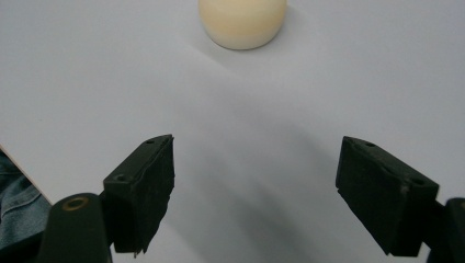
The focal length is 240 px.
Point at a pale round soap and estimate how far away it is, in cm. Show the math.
Pixel: (242, 22)
Edge pixels: (203, 24), (281, 24)
Size in pixels = 281 - 203 = 78 px
Physical size ~ 5.8 cm
Depth = focal length * physical size / size in pixels = 240 * 5.8 / 78 = 17.8 cm
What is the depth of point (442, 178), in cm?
14.2
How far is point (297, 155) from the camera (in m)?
0.15
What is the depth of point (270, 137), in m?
0.15
